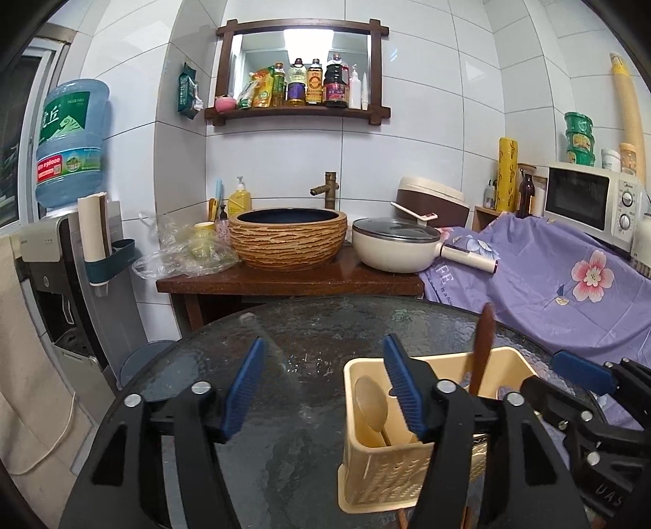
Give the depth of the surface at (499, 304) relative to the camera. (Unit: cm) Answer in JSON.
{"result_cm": 58.2}

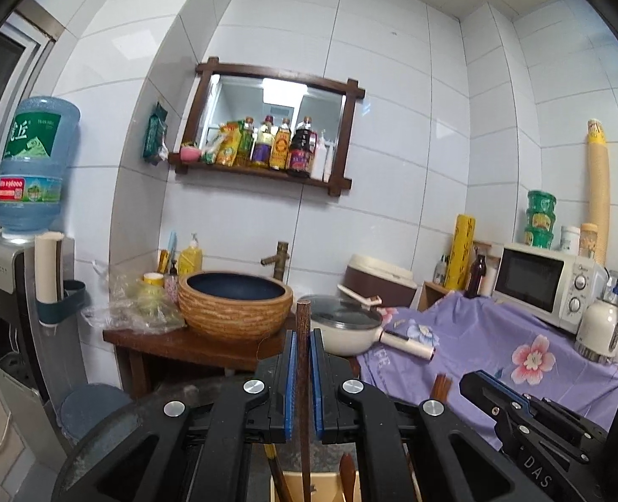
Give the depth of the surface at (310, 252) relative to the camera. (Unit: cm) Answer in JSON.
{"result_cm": 112.6}

